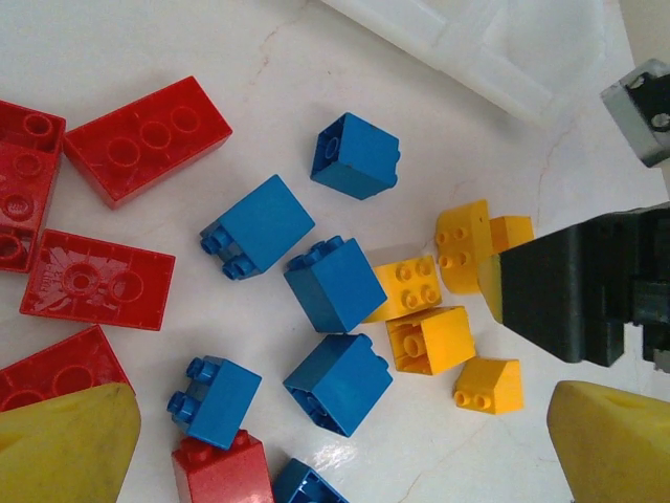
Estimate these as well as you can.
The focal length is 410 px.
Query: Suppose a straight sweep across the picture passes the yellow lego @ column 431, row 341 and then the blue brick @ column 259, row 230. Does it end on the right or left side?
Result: left
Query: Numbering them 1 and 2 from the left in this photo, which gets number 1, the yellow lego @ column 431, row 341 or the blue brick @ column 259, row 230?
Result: the blue brick
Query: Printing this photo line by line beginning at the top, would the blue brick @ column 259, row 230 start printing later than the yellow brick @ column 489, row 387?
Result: no
